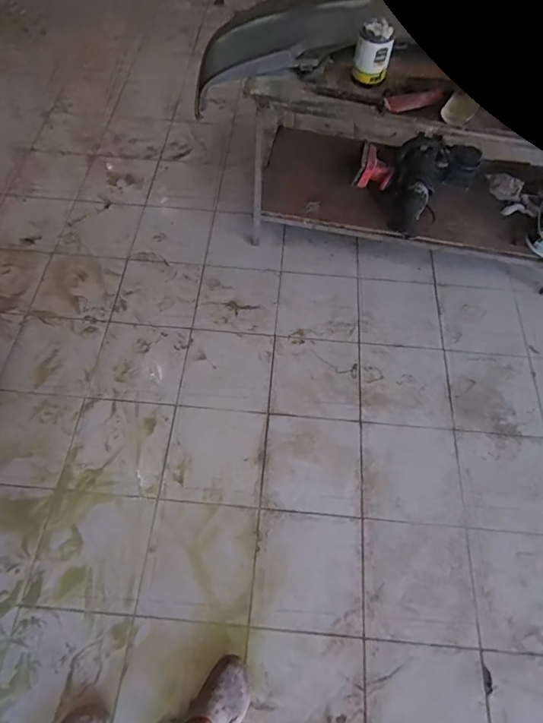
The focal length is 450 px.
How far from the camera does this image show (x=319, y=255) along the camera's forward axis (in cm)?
190.4

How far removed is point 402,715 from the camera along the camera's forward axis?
1107 mm

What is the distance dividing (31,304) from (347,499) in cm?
132.6

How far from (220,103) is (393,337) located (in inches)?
67.26

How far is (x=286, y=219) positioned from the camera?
1.802m

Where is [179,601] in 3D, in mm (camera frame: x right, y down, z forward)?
(-247, 647, 1216)

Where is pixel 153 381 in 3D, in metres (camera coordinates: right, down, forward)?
(-0.401, 0.068, 1.533)

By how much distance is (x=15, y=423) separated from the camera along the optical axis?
143.1 centimetres

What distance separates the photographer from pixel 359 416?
4.960ft

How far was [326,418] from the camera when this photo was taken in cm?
149.8

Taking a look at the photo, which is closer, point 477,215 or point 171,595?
point 171,595

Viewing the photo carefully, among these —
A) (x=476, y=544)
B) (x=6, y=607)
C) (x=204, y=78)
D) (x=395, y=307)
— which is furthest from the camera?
(x=395, y=307)

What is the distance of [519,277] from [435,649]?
4.805ft

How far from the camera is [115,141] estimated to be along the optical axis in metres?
2.261

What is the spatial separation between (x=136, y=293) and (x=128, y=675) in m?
1.219

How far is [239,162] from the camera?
2.197 m

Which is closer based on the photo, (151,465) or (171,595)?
(171,595)

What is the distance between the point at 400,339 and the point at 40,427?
1.279 meters

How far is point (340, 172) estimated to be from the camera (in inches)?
74.98

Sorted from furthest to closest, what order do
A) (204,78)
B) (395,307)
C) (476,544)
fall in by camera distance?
(395,307) → (204,78) → (476,544)

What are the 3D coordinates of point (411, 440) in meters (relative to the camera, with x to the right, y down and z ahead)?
(0.456, 0.257, 1.479)

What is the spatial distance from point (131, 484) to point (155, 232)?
1074 millimetres

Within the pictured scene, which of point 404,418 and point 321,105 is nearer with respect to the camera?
point 321,105
